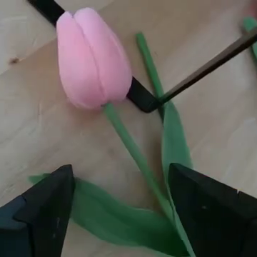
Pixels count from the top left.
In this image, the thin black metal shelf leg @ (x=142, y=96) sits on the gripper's right.
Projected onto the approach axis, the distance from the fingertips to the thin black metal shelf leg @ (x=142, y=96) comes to 0.02 m.
